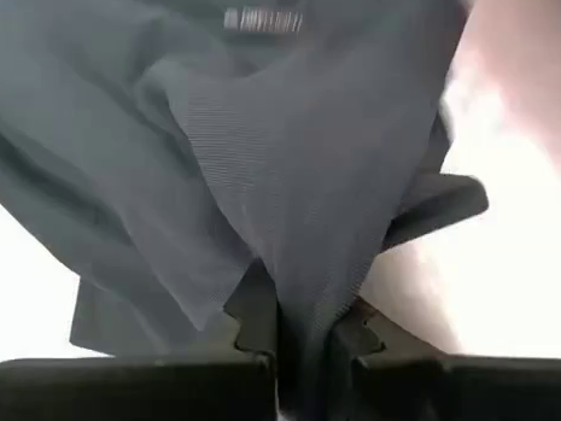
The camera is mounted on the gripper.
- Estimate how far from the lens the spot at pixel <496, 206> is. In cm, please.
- Approximately 24.9 centimeters.
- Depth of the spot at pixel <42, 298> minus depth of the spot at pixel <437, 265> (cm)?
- Approximately 9.4 centimeters.
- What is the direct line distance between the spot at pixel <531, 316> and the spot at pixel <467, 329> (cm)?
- Approximately 3.5 centimeters.
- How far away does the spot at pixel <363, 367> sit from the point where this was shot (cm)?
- Approximately 6.2 centimeters.
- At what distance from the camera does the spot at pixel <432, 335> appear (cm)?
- Approximately 25.5 centimeters.
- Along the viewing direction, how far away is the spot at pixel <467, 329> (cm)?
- Approximately 24.9 centimeters.
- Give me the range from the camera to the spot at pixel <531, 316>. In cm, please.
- Approximately 24.0 centimeters.
